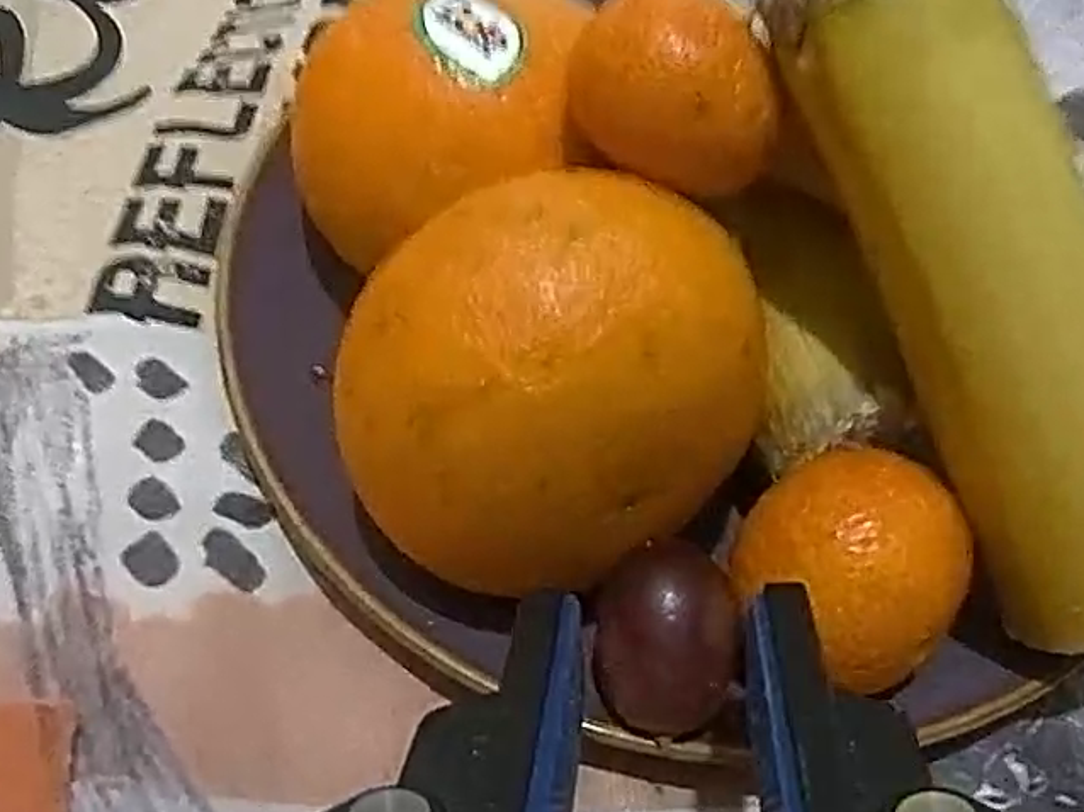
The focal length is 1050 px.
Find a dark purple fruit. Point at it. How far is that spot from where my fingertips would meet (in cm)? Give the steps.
Where the fingertips would meet: at (676, 628), depth ~ 13.1 cm
Dark purple fruit: at (663, 658), depth ~ 13.5 cm
Forward = object depth - fingertip depth = 13.5 - 13.1 = 0.4 cm
Right of the fingertips ~ -0.2 cm
Down from the fingertips ~ 0.5 cm
Straight-line distance = sqrt(forward**2 + right**2 + down**2) = sqrt(0.4**2 + (-0.2)**2 + 0.5**2) = 0.7 cm
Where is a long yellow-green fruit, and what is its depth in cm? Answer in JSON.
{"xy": [991, 315], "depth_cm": 13.4}
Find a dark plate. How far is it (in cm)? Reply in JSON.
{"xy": [269, 366], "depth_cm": 16.5}
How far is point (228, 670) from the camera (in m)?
0.140
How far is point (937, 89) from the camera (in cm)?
13.0
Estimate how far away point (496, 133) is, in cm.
15.1
